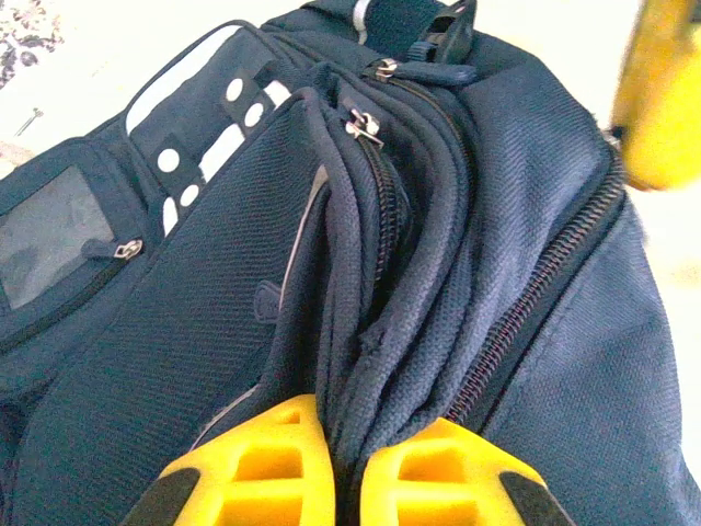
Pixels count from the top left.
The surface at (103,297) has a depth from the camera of 252 mm.
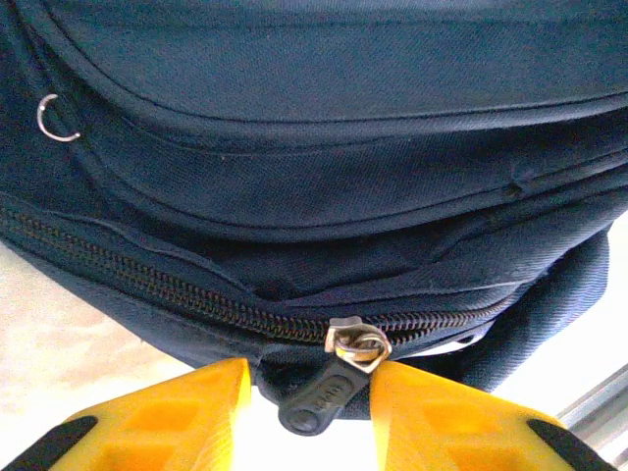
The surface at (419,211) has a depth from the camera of 119 mm.
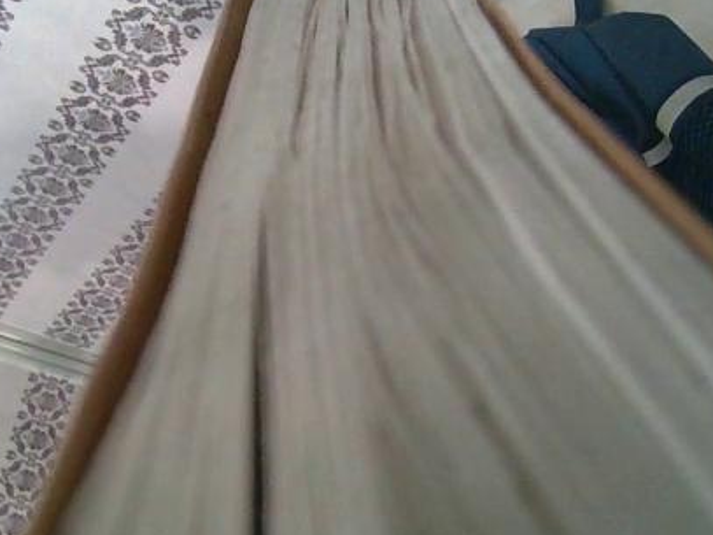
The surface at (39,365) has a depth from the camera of 998 mm.
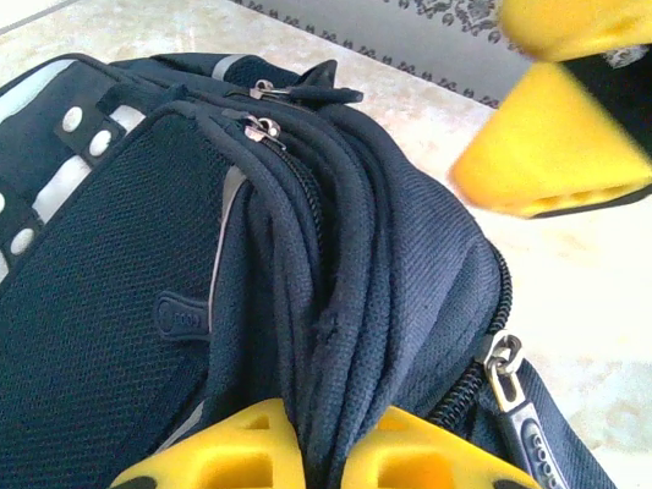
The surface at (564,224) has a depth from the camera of 451 mm.
